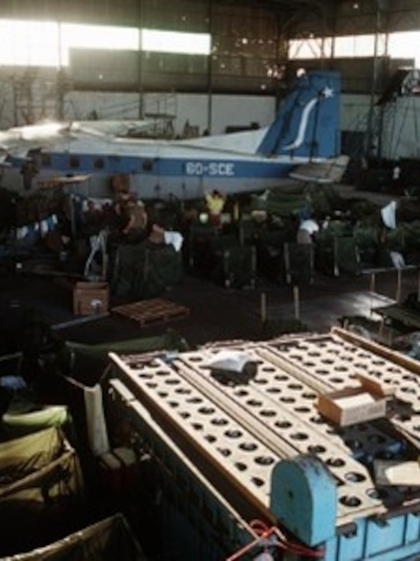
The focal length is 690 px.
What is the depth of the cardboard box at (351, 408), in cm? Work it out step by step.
Edges: (319, 413), (385, 398)
Actual size ~ 34.1 cm
Size in the image = sqrt((385 - 319)**2 + (413 - 398)**2) = 68 px
Depth = focal length * actual size / size in the image = 690 * 34.1 / 68 = 346.0 cm
